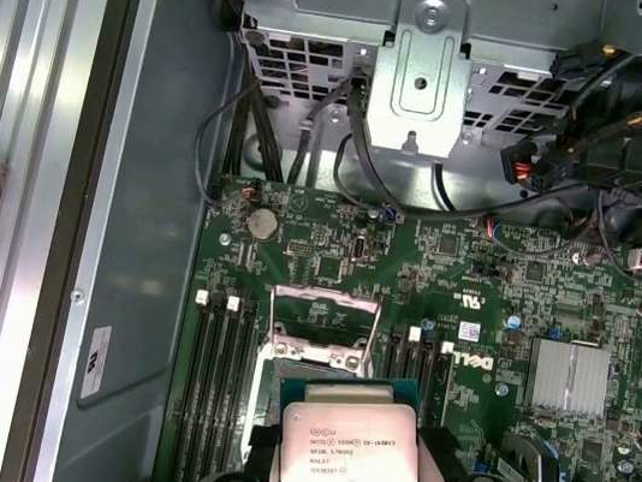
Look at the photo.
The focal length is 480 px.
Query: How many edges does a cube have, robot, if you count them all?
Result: A cube has twelve edges.
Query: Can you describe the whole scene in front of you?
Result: I'm looking down into an open metal computer case with a large green circuit board inside. My gripper is at the bottom of the view, holding a square processor with a metal top. Dark cables run along the far side of the case, near a metal bracket and some vented panels.
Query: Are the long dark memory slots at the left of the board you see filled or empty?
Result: The long dark memory slots at the left are empty.
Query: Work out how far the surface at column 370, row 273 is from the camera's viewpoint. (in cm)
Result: 31.4cm
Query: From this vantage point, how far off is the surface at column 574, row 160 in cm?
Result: 24.1cm
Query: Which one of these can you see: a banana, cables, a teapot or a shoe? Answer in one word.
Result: Cables
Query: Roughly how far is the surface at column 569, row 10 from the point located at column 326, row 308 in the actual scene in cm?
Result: 21.3cm
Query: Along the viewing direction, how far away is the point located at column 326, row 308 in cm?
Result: 31.2cm
